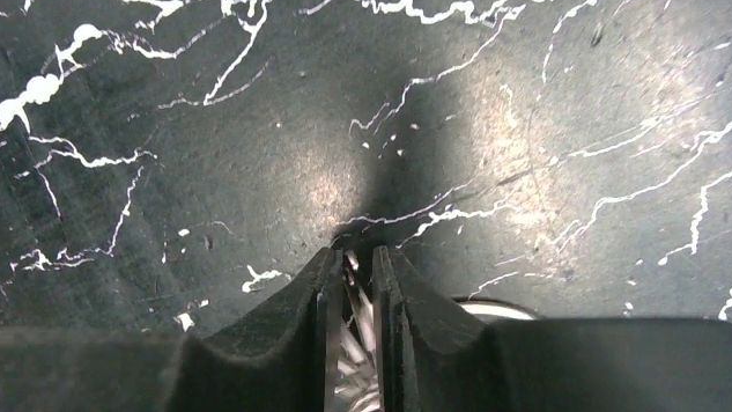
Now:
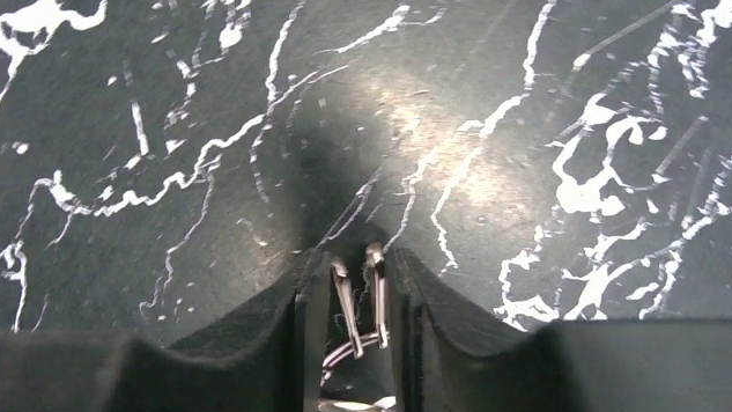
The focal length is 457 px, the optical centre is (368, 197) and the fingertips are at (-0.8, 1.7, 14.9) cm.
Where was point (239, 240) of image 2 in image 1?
[492, 107]
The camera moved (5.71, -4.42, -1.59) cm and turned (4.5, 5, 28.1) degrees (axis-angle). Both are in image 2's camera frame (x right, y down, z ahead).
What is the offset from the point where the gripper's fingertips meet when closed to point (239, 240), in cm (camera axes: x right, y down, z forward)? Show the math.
Same point in image 1: (492, 107)
Lens distortion: small
Corrected for the turn = (492, 107) rotated by (-4.5, -5, -28.1) degrees = (404, 107)
Shift in x = 404 - 239 = 165 px
Pixels from centre = 404 - 368 = 36 px
Depth = (focal length × move right - pixels from centre × move ahead) / shift = (457 × 5.71 - 36 × (-1.59)) / 165 = (2609.47 - (-57.24)) / 165 = 2666.71 / 165 = 16.2 cm
Right of the camera = (x - centre x) × depth / focal length = (239 - 368) × 16.2 / 457 = -4.6 cm
Down from the camera = (y - centre y) × depth / focal length = (240 - 197) × 16.2 / 457 = 1.5 cm
From the fingertips = (right, down, depth) - fingertips = (-4.6, 1.5, 16.2) - (-0.8, 1.7, 14.9) = (-3.8, -0.2, 1.3) cm
Is that point where the fingertips would close? maybe
